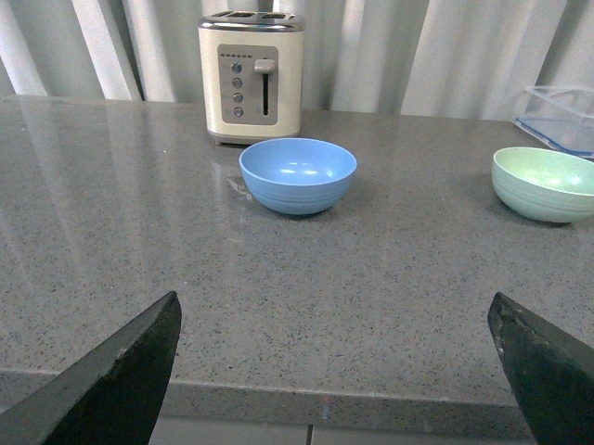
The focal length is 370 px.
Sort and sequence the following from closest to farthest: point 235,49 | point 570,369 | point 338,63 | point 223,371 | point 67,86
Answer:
1. point 570,369
2. point 223,371
3. point 235,49
4. point 338,63
5. point 67,86

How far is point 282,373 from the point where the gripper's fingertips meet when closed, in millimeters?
166

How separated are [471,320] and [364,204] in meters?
0.20

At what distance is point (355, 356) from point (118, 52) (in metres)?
0.79

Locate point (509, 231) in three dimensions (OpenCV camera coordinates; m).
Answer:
(0.238, 0.004, 0.413)

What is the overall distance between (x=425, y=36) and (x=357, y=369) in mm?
687

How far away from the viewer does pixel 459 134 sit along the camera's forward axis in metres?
0.72

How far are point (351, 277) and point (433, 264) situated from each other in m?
0.09

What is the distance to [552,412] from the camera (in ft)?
0.26

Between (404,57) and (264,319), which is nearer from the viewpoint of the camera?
(264,319)

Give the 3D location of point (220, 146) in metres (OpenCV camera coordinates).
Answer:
(-0.126, -0.135, 0.612)

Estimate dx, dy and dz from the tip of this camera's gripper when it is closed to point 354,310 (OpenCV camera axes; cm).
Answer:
(3.7, 4.5, 19.8)

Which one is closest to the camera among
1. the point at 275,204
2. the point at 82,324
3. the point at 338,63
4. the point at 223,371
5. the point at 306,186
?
the point at 223,371

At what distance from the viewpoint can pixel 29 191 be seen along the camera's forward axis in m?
0.46

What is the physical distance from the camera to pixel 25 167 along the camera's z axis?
1.706 feet

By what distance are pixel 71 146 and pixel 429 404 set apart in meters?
0.63

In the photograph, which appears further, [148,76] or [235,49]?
[148,76]

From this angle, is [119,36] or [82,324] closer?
[82,324]

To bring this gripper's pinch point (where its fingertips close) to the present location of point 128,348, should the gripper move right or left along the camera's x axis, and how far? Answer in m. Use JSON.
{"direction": "left", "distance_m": 0.043}

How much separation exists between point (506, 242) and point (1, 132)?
2.631 ft

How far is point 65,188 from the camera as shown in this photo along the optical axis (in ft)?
1.54

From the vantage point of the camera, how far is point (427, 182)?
20.34 inches

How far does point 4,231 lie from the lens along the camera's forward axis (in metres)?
0.38

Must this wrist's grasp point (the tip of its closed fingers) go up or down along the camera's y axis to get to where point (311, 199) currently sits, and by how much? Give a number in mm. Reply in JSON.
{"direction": "up", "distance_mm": 50}

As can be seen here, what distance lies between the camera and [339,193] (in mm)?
392

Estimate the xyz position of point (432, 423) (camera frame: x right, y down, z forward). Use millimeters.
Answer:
(89, 129, 242)

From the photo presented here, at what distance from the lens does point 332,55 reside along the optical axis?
2.469ft
